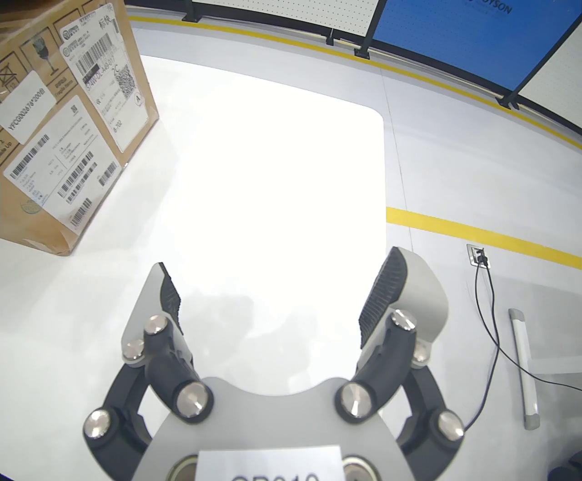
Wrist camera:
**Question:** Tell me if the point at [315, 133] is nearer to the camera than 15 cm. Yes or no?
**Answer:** no

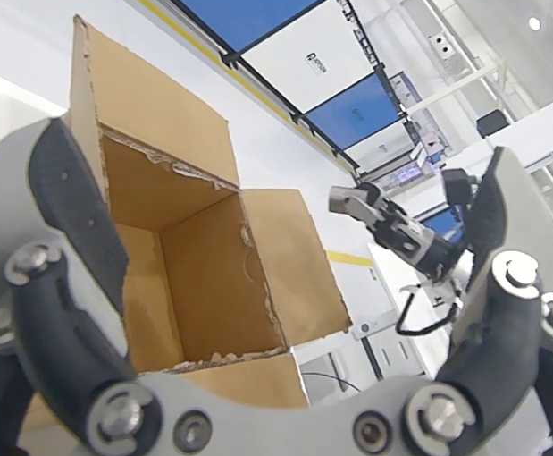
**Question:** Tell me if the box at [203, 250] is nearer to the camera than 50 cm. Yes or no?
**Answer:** no

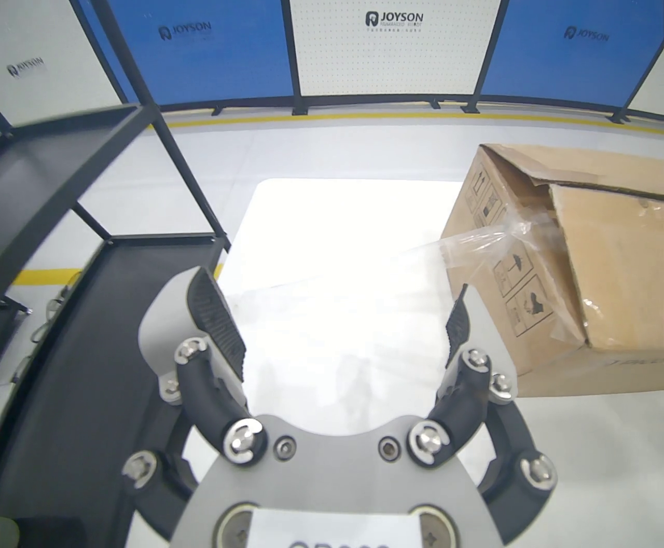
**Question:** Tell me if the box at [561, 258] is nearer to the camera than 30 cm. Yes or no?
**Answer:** yes

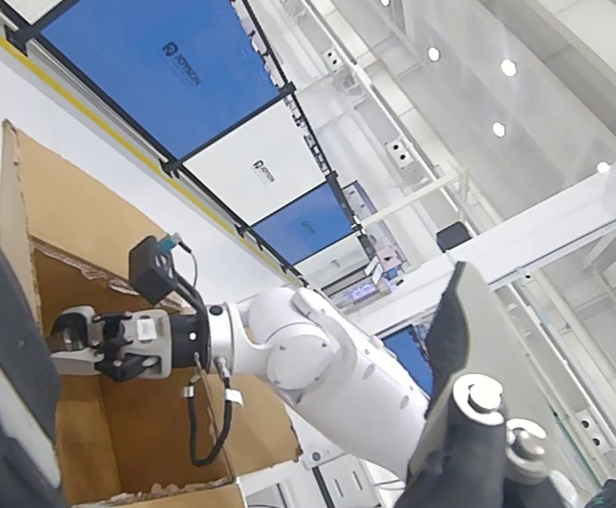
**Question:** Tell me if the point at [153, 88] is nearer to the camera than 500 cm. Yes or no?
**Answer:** yes

